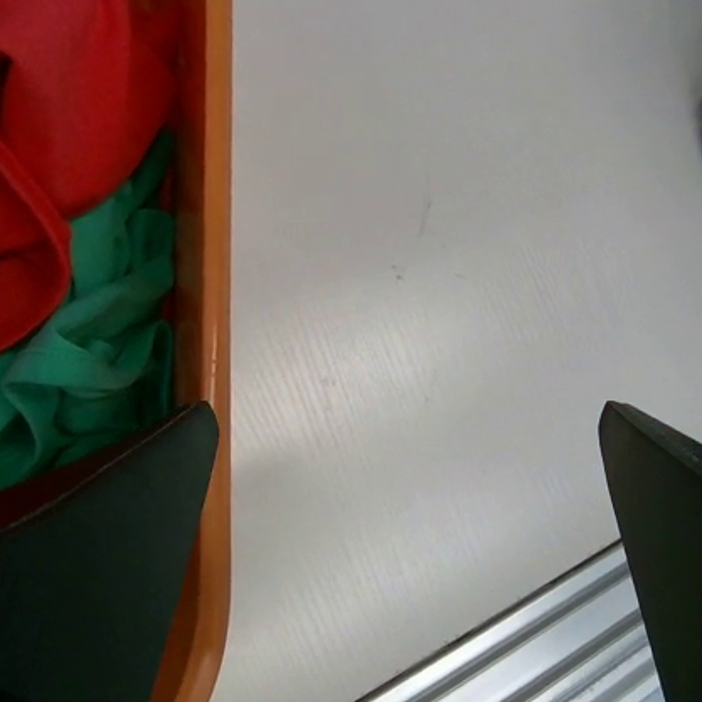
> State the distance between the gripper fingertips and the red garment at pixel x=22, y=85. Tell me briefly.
approx 13 cm
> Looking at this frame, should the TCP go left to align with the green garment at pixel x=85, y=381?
yep
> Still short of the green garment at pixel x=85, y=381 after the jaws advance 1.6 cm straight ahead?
yep
